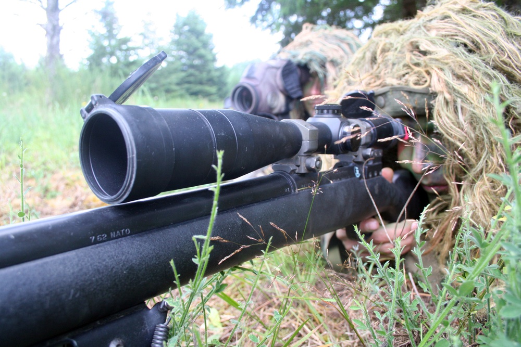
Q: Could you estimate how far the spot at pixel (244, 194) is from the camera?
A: 43.3 cm
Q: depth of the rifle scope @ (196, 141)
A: 38.1 cm
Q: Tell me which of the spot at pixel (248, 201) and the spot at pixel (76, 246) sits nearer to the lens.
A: the spot at pixel (76, 246)
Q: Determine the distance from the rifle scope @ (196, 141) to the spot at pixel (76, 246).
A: 10.6 cm
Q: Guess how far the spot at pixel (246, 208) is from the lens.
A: 43.1 cm
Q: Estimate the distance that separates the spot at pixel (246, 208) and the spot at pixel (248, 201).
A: 0.8 cm
